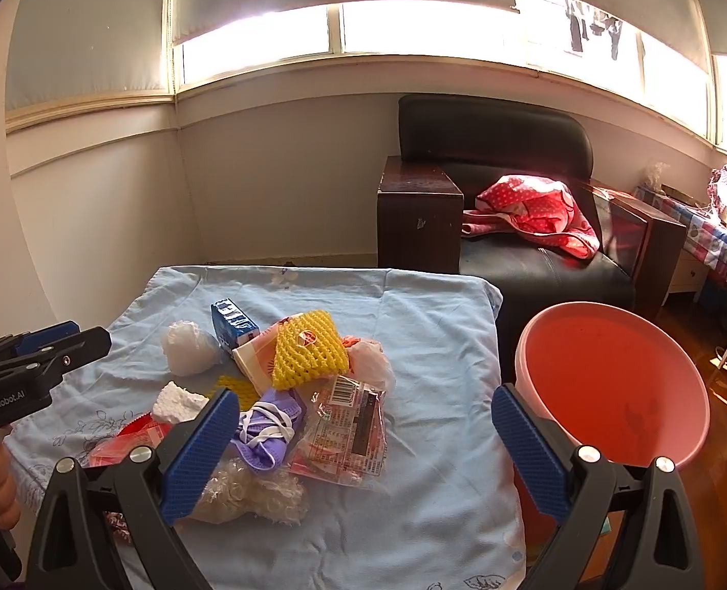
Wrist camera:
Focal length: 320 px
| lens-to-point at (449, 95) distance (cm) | 102.2 |
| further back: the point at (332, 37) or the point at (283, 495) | point at (332, 37) |
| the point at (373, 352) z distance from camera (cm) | 25.9 |
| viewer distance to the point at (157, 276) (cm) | 45.6 |
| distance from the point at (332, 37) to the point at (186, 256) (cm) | 119.7 |
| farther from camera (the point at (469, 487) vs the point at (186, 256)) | point at (186, 256) |
